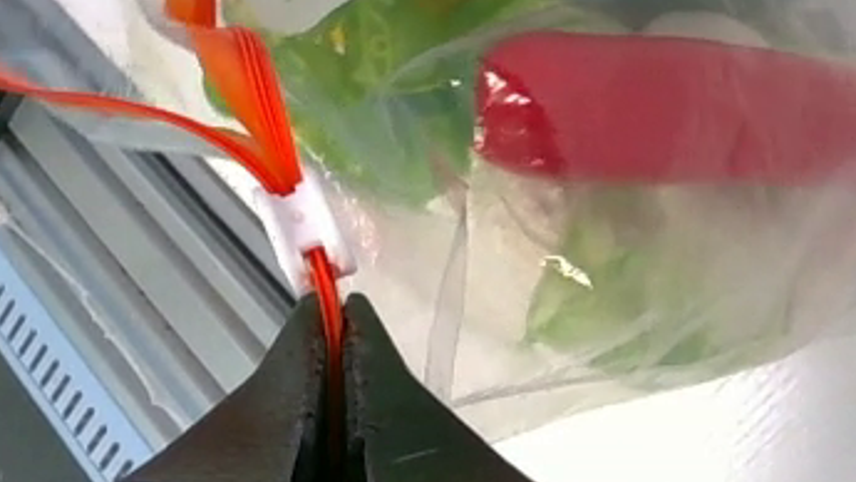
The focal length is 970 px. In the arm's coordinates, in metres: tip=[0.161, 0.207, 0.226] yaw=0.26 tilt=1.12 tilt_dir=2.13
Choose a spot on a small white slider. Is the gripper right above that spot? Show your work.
Small white slider: at (303, 224)
Where the gripper would land: (669, 377)
Offset right in the image ≈ -0.003 m
Offset up in the image ≈ 0.020 m
Image right, in the arm's axes = (cos(yaw), sin(yaw)) = (cos(0.26), sin(0.26)) = (0.966, 0.257)
Image up, in the arm's axes = (-sin(yaw), cos(yaw)) = (-0.257, 0.966)
Move = offset right * image right + offset up * image up = -0.003 * (0.966, 0.257) + 0.020 * (-0.257, 0.966) = (-0.008, 0.019) m
Goal = tip + move = (0.161, 0.207) + (-0.008, 0.019) = (0.153, 0.226) m
Length of the move = sqrt((-0.008)^2 + 0.019^2) = 0.021 m
Lined up (within 0.02 m)? 0.021 >= 0.02, so no
